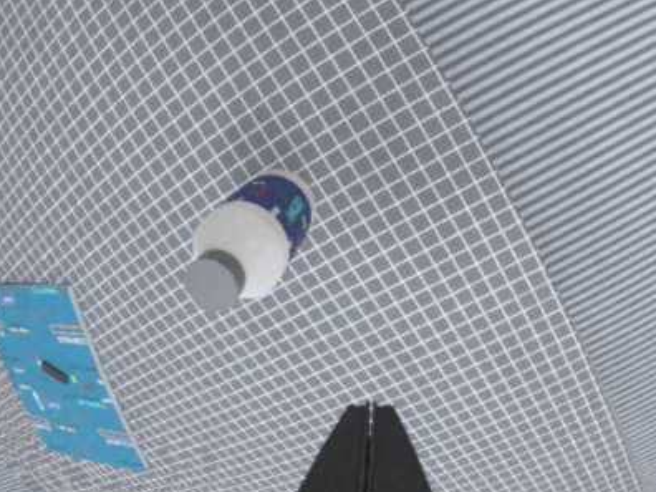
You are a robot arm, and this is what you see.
How far from the camera would you say the bottle at (249,239) is (cm)? Round it. Format: JSON
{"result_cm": 26}
What's the depth of the plug at (53,371) in this frame (cm)? Round it. Format: JSON
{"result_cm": 47}
Who is nearer to the camera, the surface at (98,317) or the surface at (640,166)? Format: JSON
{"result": "surface at (98,317)"}
The surface at (246,292) is how far from the camera (cm)? Round it. Format: JSON
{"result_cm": 27}
Could you estimate how far the surface at (419,343) is from the camera (cm)? Round it. Format: JSON
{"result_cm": 38}
Say how far the surface at (246,292) is from the plug at (53,371). Answer in cm. Round it. Format: JSON
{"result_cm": 35}
How much larger is the depth of the surface at (4,348) than that of the surface at (159,130) (cm)? Round it. Format: JSON
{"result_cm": 13}
depth from camera for the surface at (408,416)
Answer in cm. Round it. Format: JSON
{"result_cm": 42}
